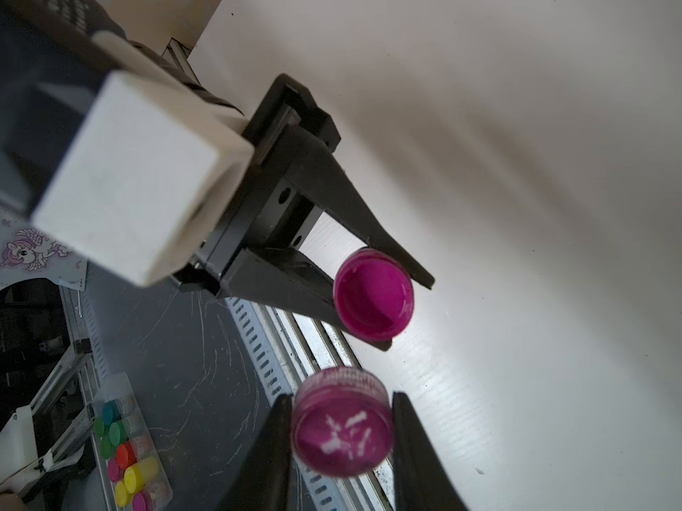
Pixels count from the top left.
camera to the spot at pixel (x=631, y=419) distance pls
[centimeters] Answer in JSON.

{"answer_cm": 20.7}

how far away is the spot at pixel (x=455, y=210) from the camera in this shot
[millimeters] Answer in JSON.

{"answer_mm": 265}

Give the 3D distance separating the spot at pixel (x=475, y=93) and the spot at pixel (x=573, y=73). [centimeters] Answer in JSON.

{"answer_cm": 7.1}

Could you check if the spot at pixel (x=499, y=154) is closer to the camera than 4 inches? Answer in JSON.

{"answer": false}

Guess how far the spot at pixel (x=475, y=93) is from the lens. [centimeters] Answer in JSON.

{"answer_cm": 26.1}

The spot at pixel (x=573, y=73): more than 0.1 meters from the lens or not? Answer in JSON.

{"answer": true}

